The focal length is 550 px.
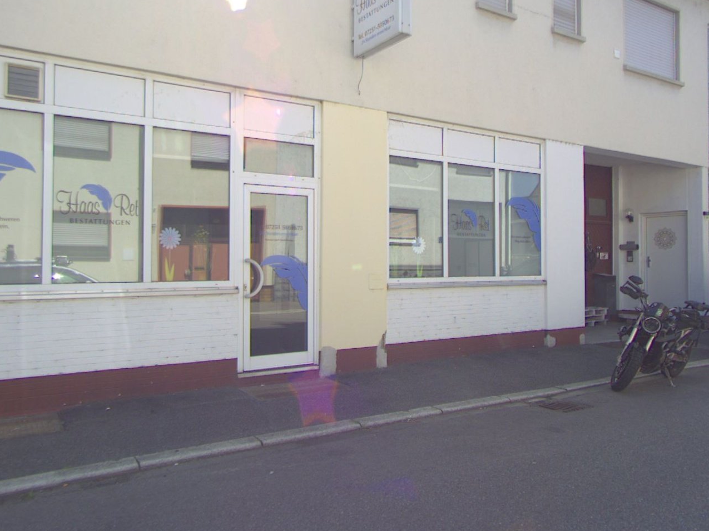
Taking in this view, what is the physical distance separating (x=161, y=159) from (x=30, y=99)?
137 centimetres

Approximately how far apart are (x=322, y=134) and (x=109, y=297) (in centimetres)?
315

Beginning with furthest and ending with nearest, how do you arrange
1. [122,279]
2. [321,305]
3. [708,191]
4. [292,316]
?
1. [708,191]
2. [292,316]
3. [321,305]
4. [122,279]

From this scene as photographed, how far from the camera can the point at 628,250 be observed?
13.3m

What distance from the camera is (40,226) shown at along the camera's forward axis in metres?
5.02

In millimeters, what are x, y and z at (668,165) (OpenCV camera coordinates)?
(6829, -2126, 12594)

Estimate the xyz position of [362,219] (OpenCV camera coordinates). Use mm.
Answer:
(99, -578, 7134)

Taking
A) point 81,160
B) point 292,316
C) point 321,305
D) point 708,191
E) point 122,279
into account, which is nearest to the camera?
point 81,160

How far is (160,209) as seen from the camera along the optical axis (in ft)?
39.4

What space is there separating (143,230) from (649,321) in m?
5.87

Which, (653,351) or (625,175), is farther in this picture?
(625,175)

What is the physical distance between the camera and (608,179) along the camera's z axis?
44.1ft

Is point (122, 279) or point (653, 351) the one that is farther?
point (653, 351)

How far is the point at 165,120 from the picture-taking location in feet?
18.7

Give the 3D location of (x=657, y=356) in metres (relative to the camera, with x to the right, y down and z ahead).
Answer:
(3.66, 1.06, 7.08)

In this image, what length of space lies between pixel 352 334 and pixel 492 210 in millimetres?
3146

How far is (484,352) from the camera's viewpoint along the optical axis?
333 inches

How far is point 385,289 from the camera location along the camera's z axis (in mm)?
7429

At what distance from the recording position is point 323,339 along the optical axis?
6.86m

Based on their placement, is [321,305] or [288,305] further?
[288,305]

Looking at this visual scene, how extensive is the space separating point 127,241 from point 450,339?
469cm

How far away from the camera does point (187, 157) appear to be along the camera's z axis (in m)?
5.95

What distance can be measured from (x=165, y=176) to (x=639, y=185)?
10.8m
